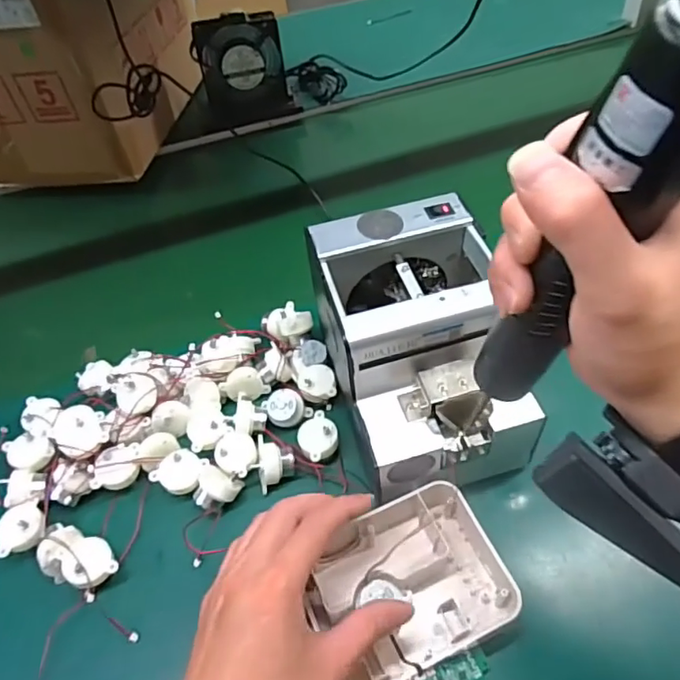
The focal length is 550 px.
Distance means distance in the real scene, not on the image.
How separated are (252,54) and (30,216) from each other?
401mm

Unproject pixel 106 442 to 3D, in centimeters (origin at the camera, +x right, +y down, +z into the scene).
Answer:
(-18.9, 8.3, 45.5)

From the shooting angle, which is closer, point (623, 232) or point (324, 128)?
point (623, 232)

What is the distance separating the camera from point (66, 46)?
617 mm

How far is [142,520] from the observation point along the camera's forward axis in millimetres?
439

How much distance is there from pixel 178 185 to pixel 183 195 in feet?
0.058

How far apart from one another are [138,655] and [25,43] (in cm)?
63.5

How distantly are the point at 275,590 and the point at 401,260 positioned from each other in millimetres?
241

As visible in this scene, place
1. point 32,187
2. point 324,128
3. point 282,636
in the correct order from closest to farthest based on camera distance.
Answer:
point 282,636 < point 32,187 < point 324,128

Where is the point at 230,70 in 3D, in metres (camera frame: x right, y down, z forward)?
(-0.158, -0.388, 0.791)

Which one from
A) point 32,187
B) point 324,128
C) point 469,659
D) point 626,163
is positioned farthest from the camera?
point 324,128

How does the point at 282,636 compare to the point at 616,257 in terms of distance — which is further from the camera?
the point at 282,636

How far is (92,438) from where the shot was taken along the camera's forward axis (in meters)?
0.443

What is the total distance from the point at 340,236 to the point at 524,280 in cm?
20.4

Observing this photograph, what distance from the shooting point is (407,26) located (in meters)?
1.103

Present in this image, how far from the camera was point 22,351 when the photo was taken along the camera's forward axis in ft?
2.720

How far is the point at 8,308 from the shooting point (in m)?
0.767

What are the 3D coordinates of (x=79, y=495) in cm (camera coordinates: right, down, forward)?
(-20.6, 12.3, 44.7)

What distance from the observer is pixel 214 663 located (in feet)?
0.945

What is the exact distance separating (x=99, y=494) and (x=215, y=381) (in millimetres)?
127

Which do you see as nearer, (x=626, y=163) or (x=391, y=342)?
(x=626, y=163)

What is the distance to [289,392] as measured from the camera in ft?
1.548

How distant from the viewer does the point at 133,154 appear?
0.738 meters
